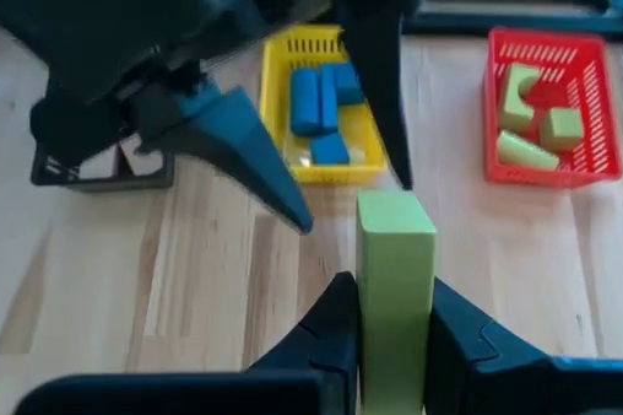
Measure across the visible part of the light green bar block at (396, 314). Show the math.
Actual span ≈ 1.4 cm
Opposite edges: (361, 314), (430, 315)
Span in pixels = sqrt((430 - 361)^2 + (315 - 314)^2) = 69 px
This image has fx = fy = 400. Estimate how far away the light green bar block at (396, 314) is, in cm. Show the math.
Depth = focal length * actual span / span in pixels = 400 * 1.4 / 69 = 8.1 cm
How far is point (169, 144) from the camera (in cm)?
15.9
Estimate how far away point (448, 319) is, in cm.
7.6
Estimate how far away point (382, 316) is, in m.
0.08
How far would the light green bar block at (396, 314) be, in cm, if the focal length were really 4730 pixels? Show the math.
Depth = focal length * actual span / span in pixels = 4730 * 1.4 / 69 = 96.0 cm
